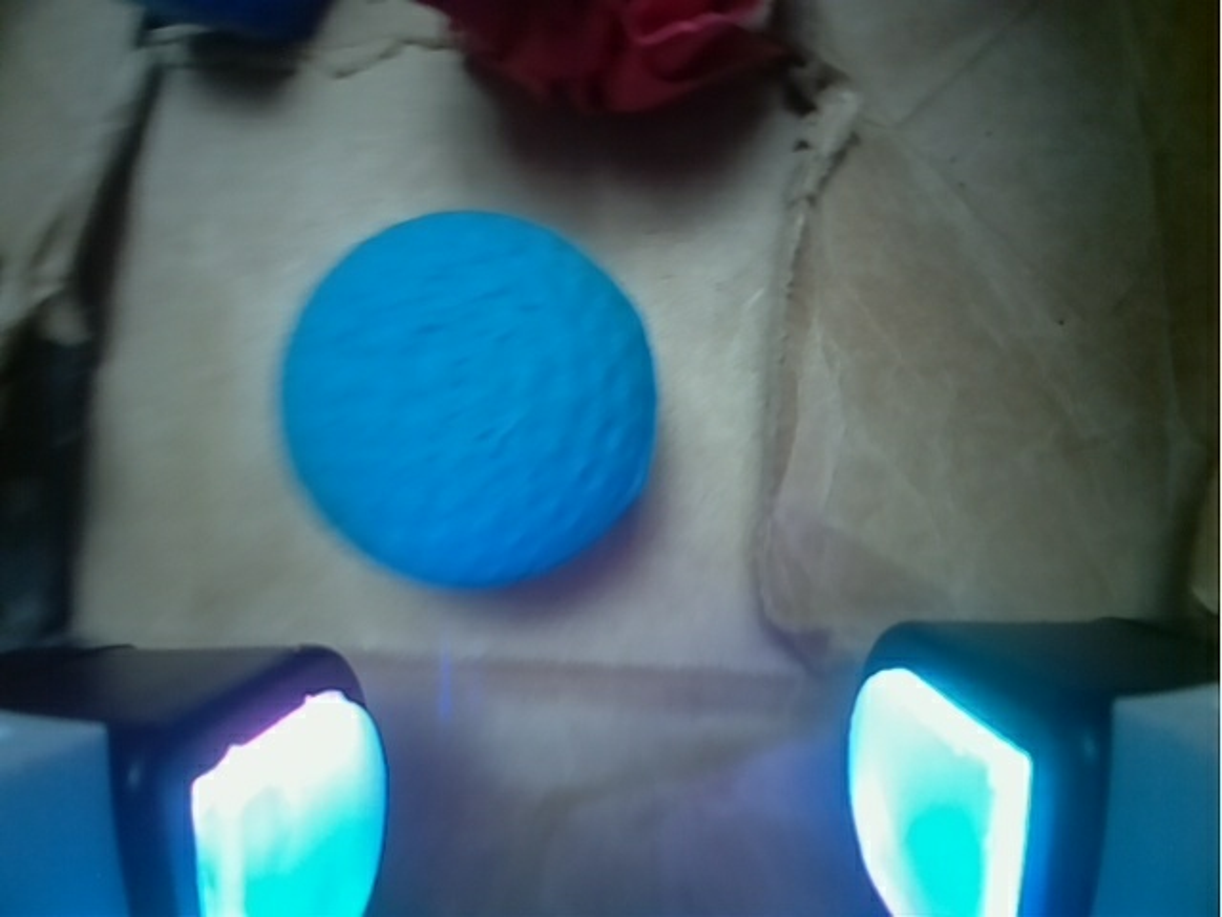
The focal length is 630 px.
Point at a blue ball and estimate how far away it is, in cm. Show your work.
Position in the image: (468, 400)
Opposite edges: (336, 266), (602, 533)
Size in the image = √((602 − 336)² + (533 − 266)²) = 377 px
Real size ≈ 3.8 cm
Depth = focal length × real size / size in the image = 630 × 3.8 / 377 = 6.4 cm
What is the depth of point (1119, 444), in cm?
7.9
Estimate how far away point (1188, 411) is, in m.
0.078
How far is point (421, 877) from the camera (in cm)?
8.4
